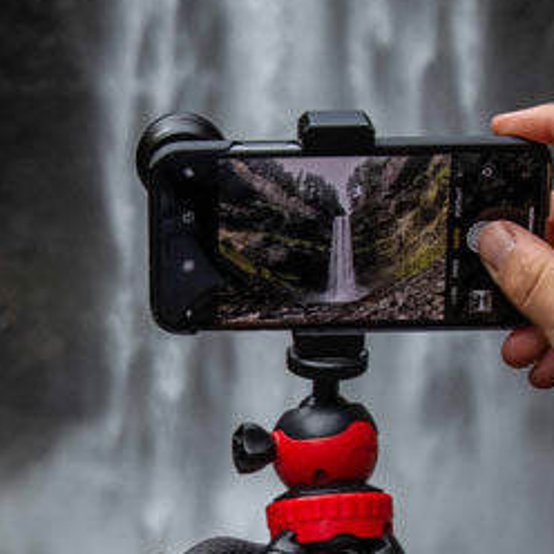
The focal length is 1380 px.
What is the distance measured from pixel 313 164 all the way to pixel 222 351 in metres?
10.8

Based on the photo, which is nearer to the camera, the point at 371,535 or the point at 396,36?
the point at 371,535

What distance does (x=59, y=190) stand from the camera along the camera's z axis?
12.9 meters

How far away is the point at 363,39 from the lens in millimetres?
11956

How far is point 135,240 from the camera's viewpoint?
12704mm

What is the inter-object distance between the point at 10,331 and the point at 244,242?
11691mm

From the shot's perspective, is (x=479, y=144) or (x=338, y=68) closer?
(x=479, y=144)

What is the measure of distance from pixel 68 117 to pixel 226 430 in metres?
3.12

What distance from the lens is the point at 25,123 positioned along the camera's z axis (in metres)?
12.7

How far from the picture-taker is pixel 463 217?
1243 millimetres

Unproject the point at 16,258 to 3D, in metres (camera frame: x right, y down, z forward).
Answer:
(-2.34, -0.16, 12.81)

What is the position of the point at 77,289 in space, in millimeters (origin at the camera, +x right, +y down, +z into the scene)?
(-1819, 123, 12872)

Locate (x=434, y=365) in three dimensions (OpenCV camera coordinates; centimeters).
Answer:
(136, 76, 1193)

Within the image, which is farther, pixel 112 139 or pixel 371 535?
pixel 112 139

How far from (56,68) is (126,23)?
2.38 ft

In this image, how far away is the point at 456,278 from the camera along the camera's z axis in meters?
1.26

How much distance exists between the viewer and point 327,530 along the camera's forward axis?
117 centimetres

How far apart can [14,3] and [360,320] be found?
11.6 m

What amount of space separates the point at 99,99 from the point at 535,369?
11491 millimetres

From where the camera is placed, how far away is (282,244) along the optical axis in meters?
1.24

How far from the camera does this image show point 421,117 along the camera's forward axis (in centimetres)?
1180
